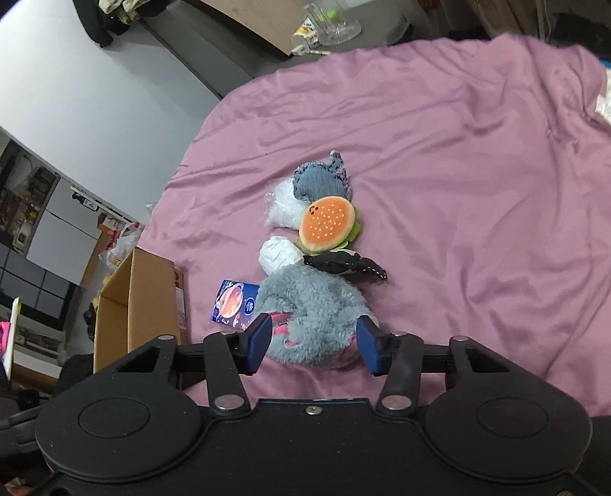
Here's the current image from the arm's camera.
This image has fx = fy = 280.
### The pink bed sheet near column 458, row 152 is less than 7 inches from camera, true? (yes/no)
No

### Give the depth of the spot near column 316, row 312 relative to the camera. In inches, please.
Approximately 7.7 inches

### Check whether the distance from the camera to the surface at column 109, row 141 is below 27 inches. (yes/no)
No

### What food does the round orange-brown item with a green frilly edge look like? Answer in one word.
Burger

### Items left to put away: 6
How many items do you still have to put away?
I still have 6 items to put away.

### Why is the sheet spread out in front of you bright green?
The sheet isn't bright green; it's a pinkish-purple colour.

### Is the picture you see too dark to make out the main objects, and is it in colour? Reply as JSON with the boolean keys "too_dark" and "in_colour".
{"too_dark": false, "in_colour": true}

